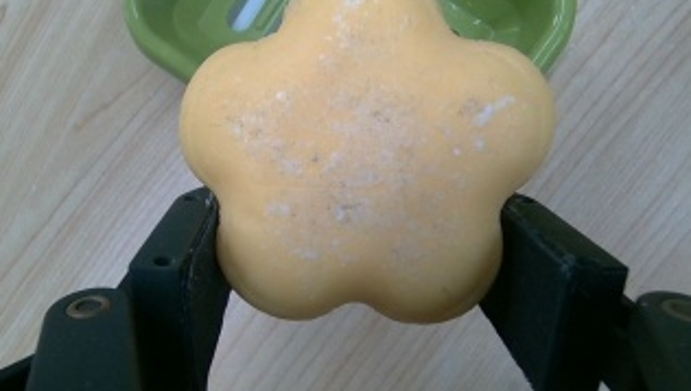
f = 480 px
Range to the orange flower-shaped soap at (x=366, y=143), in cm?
6.7 cm
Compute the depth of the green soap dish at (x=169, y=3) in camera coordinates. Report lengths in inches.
6.5 in
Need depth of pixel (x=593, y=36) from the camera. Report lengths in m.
0.180 m
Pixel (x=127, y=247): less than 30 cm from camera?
yes
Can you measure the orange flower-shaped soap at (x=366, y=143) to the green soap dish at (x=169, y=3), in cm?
13.1 cm
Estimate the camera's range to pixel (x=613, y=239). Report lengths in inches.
7.1 in
